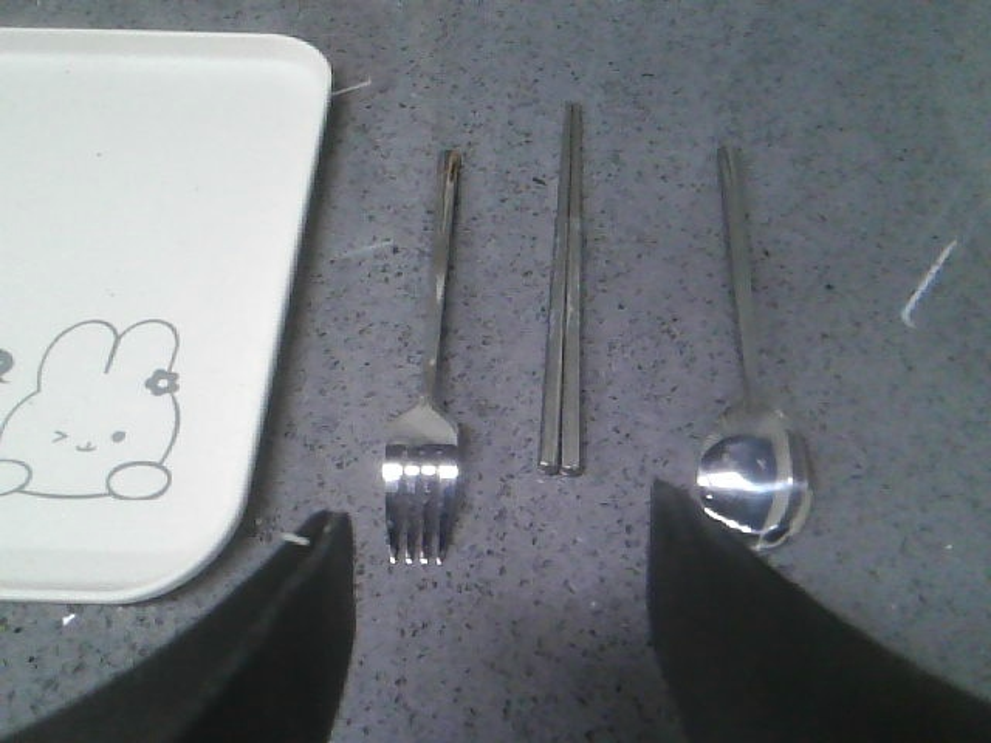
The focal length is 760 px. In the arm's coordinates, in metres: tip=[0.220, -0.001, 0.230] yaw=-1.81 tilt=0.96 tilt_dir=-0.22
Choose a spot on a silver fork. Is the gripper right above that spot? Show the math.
Silver fork: at (421, 449)
Going straight down, the gripper lands at: (526, 711)
Offset right in the image ≈ -0.033 m
Offset up in the image ≈ 0.080 m
Image right, in the arm's axes = (cos(yaw), sin(yaw)) = (cos(-1.81), sin(-1.81)) = (-0.237, -0.972)
Image up, in the arm's axes = (-sin(yaw), cos(yaw)) = (0.972, -0.237)
Move = offset right × image right + offset up × image up = -0.033 × (-0.237, -0.972) + 0.080 × (0.972, -0.237) = (0.086, 0.013) m
Target = tip + move = (0.220, -0.001) + (0.086, 0.013) = (0.306, 0.012) m
Distance to move = √(0.086² + 0.013²) = 0.087 m
Lined up (within 0.02 m)? 0.087 ≥ 0.02, so no
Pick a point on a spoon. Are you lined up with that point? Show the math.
Spoon: at (751, 479)
Going straight down, the gripper lands at: (526, 711)
Offset right in the image ≈ 0.078 m
Offset up in the image ≈ 0.069 m
Image right, in the arm's axes = (cos(yaw), sin(yaw)) = (cos(-1.81), sin(-1.81)) = (-0.237, -0.972)
Image up, in the arm's axes = (-sin(yaw), cos(yaw)) = (0.972, -0.237)
Move = offset right × image right + offset up × image up = 0.078 × (-0.237, -0.972) + 0.069 × (0.972, -0.237) = (0.049, -0.092) m
Target = tip + move = (0.220, -0.001) + (0.049, -0.092) = (0.269, -0.093) m
Distance to move = √(0.049² + (-0.092)²) = 0.104 m
Lined up (within 0.02 m)? 0.104 ≥ 0.02, so no
